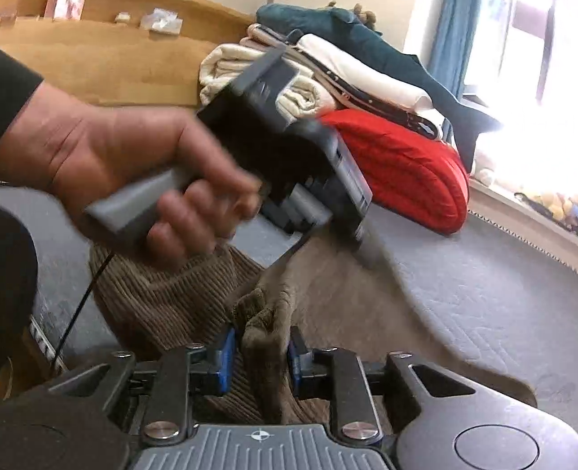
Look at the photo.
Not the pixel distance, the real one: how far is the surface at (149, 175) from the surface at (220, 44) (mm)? 1527 millimetres
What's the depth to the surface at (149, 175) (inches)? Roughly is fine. 8 inches
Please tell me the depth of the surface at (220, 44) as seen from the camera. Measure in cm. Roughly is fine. 142 centimetres
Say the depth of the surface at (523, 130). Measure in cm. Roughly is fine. 184 centimetres
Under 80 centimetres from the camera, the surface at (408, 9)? No
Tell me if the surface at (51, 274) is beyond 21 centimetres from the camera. Yes
